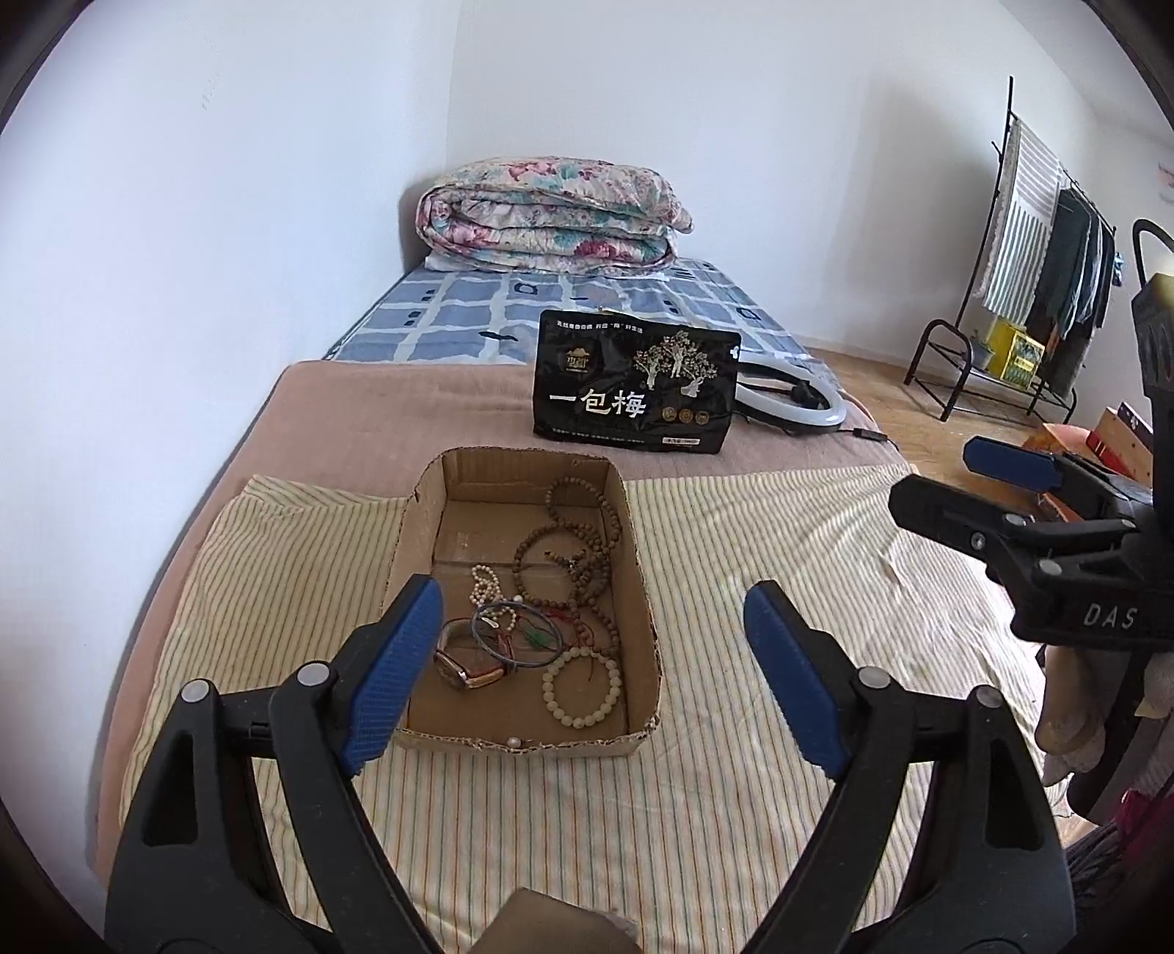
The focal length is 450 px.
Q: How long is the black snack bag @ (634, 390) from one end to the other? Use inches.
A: Roughly 9.2 inches
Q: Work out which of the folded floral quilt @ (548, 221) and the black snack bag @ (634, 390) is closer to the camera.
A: The black snack bag
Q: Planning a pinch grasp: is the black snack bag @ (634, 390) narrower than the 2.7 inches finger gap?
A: Nope
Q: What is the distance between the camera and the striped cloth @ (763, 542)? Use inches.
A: Roughly 17.1 inches
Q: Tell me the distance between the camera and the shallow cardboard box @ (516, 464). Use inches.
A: Roughly 16.3 inches
